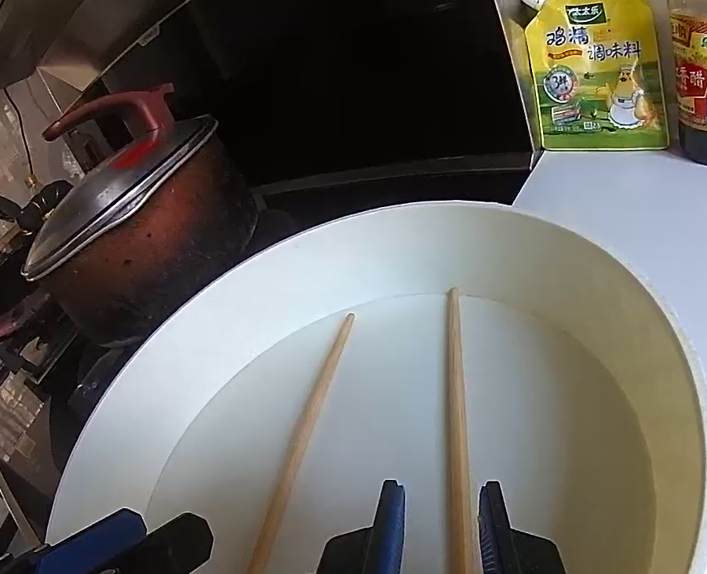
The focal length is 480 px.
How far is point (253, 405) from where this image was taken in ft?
0.902

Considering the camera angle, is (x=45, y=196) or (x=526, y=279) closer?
(x=526, y=279)

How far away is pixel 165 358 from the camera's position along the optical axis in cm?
27.9

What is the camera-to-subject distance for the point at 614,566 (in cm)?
12.7

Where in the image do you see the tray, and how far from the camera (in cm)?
(686, 405), 11.5 cm

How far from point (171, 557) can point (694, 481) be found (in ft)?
0.533

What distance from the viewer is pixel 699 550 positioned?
0.077 m

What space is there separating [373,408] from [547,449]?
90 mm

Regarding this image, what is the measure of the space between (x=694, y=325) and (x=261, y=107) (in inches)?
20.52

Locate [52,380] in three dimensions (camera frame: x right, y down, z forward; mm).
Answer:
(-425, 102, 570)

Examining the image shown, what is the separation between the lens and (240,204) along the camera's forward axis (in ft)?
1.200

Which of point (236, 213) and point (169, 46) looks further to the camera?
point (169, 46)

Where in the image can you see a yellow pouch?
[595,67]

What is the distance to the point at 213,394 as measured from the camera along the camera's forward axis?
0.299 m

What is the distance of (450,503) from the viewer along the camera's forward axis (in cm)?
17.5

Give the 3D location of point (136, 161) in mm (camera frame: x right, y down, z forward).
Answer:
(-152, -92, 306)

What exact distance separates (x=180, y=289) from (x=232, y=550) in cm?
18.5

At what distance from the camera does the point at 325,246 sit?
28.6 centimetres

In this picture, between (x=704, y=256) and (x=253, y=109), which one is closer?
(x=704, y=256)
